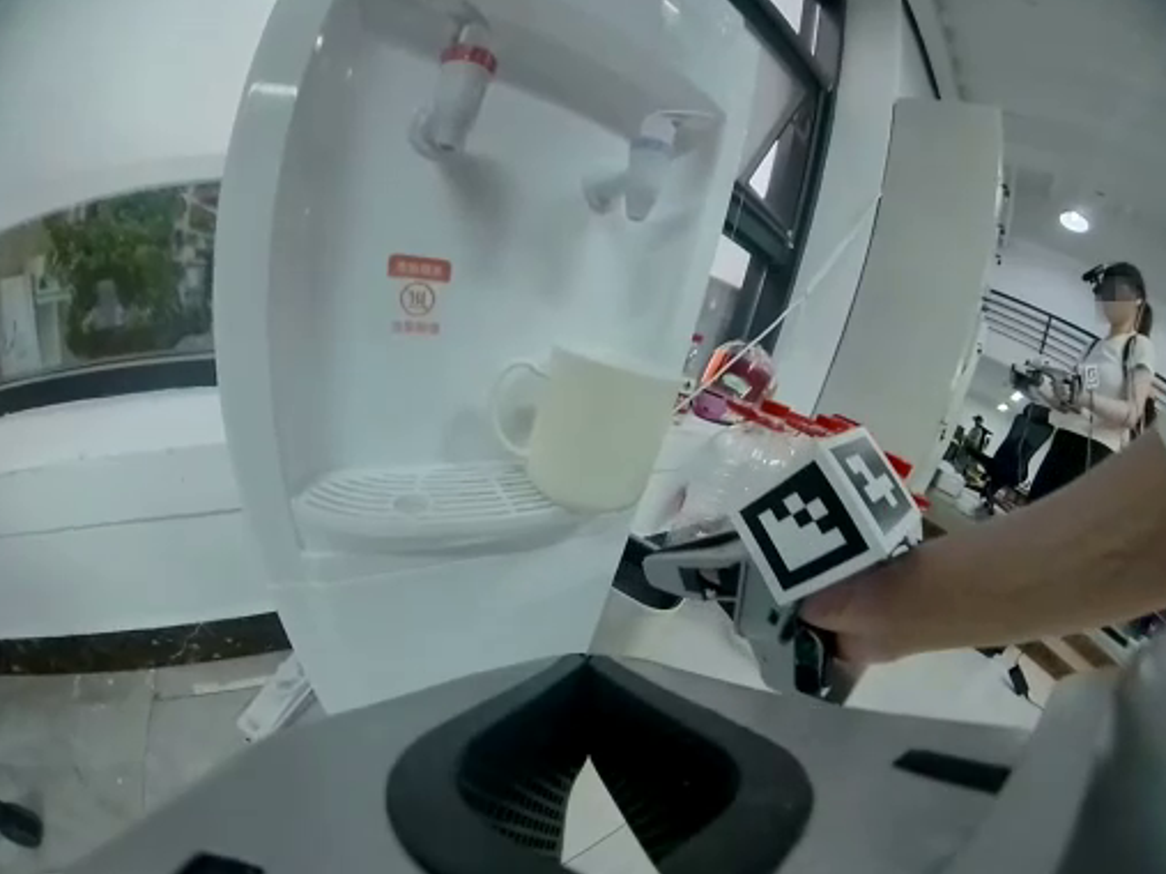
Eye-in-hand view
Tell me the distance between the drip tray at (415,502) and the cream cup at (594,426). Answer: Somewhere around 111 millimeters.
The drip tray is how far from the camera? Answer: Around 187 millimeters.
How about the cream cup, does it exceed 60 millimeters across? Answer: Yep.
